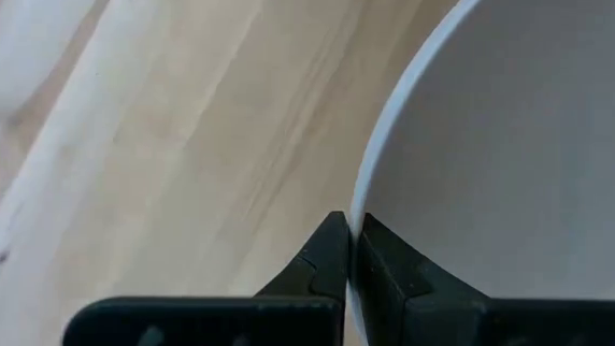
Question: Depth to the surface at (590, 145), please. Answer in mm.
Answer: About 120 millimeters

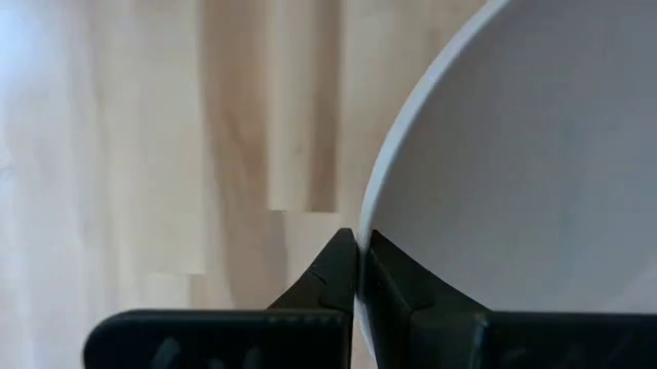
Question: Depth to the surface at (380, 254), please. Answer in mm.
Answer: About 84 millimeters

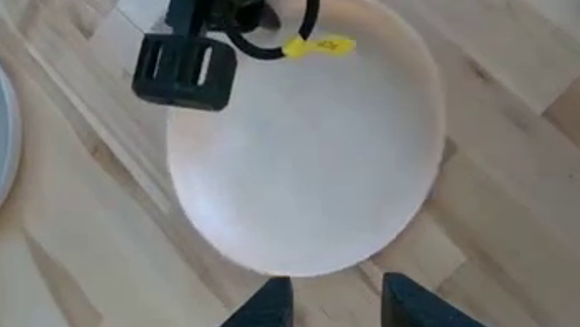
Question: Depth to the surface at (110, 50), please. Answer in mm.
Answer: About 430 millimeters

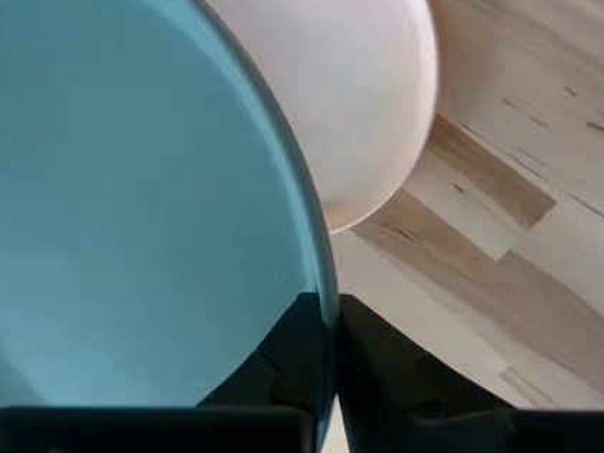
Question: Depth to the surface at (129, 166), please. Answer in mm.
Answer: About 125 millimeters

